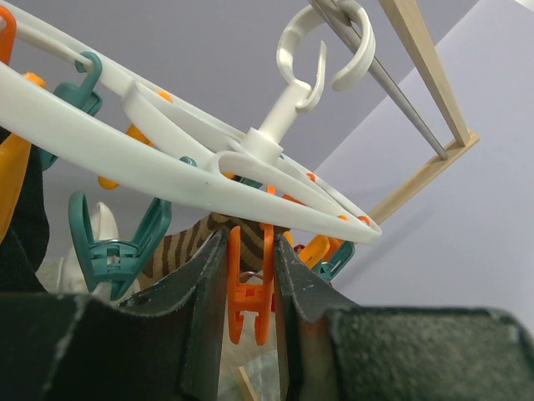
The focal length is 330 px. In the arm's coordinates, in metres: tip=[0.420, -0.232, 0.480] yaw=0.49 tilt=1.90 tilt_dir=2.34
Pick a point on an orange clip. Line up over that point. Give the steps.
Orange clip: pixel (245, 296)
Going straight down, the gripper lands at: (252, 241)
Offset right in the picture ≈ 0.012 m (measured parallel to the ground, though from here the point appears left of the landing spot)
Offset up in the picture ≈ -0.011 m
Picture right, in the arm's axes = (cos(yaw), sin(yaw)) = (cos(0.49), sin(0.49)) = (0.882, 0.471)
Picture up, in the arm's axes = (-sin(yaw), cos(yaw)) = (-0.471, 0.882)
Move = offset right × picture right + offset up × picture up = 0.012 × (0.882, 0.471) + (-0.011) × (-0.471, 0.882) = (0.016, -0.004) m
New position = tip + move = (0.420, -0.232) + (0.016, -0.004) = (0.436, -0.236) m
Length of the move = √(0.016² + (-0.004)²) = 0.016 m
Lined up before the move (within 0.02 m)? 0.016 < 0.02, so yes
